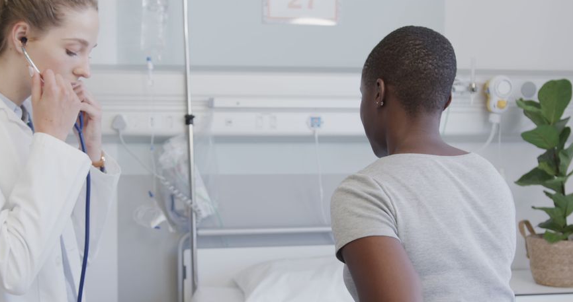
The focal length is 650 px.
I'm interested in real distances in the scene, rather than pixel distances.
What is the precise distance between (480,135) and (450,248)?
208cm

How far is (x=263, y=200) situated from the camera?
276 cm

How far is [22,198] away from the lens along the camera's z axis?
3.66ft

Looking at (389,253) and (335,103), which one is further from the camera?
(335,103)

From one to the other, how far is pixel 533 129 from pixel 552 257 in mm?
512

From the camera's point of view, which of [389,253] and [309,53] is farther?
[309,53]

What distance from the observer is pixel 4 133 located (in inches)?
50.0

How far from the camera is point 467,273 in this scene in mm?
913

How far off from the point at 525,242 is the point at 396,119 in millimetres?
2075

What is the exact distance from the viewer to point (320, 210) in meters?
2.80

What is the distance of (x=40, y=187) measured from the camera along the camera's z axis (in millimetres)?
1123

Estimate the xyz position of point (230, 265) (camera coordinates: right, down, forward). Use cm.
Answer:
(-23, 48, 268)

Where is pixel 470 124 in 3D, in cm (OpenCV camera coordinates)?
(79, -11, 280)

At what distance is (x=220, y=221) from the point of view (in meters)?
2.72

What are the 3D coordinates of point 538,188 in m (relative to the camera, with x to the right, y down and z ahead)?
(1.15, 0.17, 2.97)

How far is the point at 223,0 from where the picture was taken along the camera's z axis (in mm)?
2734

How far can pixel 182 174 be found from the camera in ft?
8.59

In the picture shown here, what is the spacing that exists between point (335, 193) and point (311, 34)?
197 cm

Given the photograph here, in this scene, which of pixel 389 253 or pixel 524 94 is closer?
pixel 389 253

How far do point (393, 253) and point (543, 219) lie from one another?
93.2 inches

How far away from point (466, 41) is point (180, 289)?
165 cm

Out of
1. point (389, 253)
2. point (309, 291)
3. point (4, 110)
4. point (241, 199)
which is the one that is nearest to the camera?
point (389, 253)

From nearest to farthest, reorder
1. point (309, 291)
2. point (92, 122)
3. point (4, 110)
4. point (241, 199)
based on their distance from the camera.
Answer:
point (4, 110)
point (92, 122)
point (309, 291)
point (241, 199)
